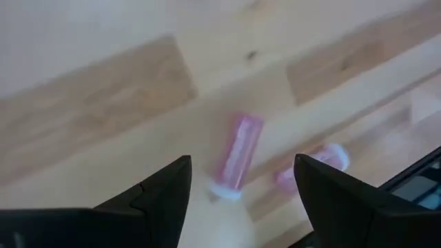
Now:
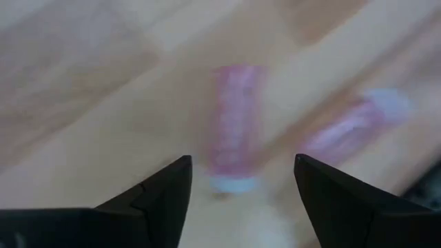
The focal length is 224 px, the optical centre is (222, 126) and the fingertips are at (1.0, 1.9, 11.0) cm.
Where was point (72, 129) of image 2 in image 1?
[123, 136]
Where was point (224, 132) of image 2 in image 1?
[228, 156]
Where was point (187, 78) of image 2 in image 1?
[212, 115]
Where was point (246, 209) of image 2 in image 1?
[229, 213]
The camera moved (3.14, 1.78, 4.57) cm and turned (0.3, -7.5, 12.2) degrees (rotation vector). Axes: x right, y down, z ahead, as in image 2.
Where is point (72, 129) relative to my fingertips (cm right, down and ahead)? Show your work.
Same point in image 1: (123, 136)
Lens distortion: small
Without the rotation = (123, 136) rotated by (-0.3, 7.5, -12.2) degrees = (160, 153)
Shift in x = 160 - 72 = 88 px
Pixels from centre = 160 - 222 = -62 px
Depth = (focal length · move right - pixels from centre · move ahead) / shift = (224 · 3.14 - (-62) · 4.57) / 88 = (703.36 - (-283.34)) / 88 = 986.7 / 88 = 11.2 cm
Right of the camera = (x - centre x) · depth / focal length = (72 - 222) · 11.2 / 224 = -7.5 cm
Down from the camera = (y - centre y) · depth / focal length = (129 - 126) · 11.2 / 224 = 0.1 cm
From the fingertips = (right, down, depth) - fingertips = (-7.5, 0.1, 11.2) - (1.0, 1.9, 11.0) = (-8.5, -1.8, 0.2) cm
Would the fingertips close on that exact spot? no
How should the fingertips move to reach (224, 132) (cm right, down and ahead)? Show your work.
Same point in image 1: (228, 156)
Lens distortion: small
Without the rotation = (228, 156) rotated by (-0.3, 7.5, -12.2) degrees = (264, 152)
Shift in x = 264 - 224 = 40 px
Pixels from centre = 264 - 222 = 42 px
Depth = (focal length · move right - pixels from centre · move ahead) / shift = (224 · 3.14 - 42 · 4.57) / 40 = (703.36 - 191.94) / 40 = 511.42 / 40 = 12.8 cm
Right of the camera = (x - centre x) · depth / focal length = (224 - 222) · 12.8 / 224 = 0.1 cm
Down from the camera = (y - centre y) · depth / focal length = (132 - 126) · 12.8 / 224 = 0.3 cm
From the fingertips = (right, down, depth) - fingertips = (0.1, 0.3, 12.8) - (1.0, 1.9, 11.0) = (-0.9, -1.6, 1.8) cm
Would the fingertips close on that exact spot? no
